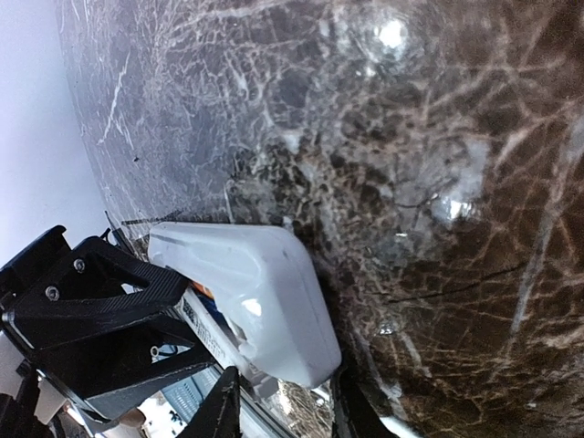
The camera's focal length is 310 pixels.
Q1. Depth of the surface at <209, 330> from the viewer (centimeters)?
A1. 10.5 cm

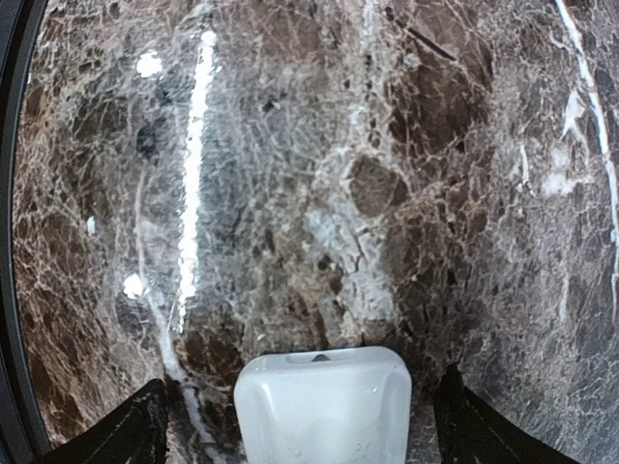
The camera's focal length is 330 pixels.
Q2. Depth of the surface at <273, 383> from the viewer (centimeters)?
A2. 7.8 cm

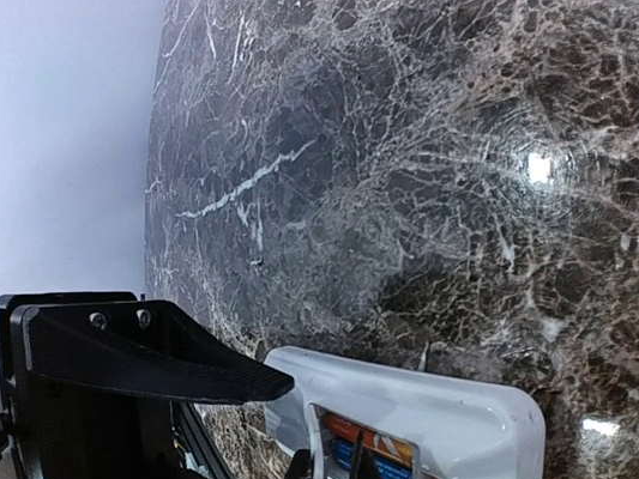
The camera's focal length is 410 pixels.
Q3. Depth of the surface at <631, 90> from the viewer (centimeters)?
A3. 6.3 cm

